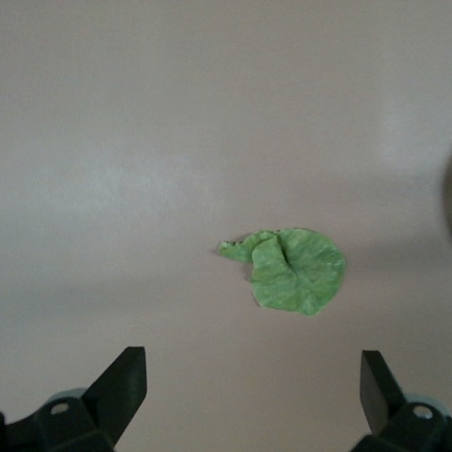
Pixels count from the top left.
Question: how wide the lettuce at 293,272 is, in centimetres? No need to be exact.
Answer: Maybe 10 cm.

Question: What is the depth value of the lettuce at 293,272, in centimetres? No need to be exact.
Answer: It's 43 cm away.

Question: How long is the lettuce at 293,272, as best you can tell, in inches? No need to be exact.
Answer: 6 in.

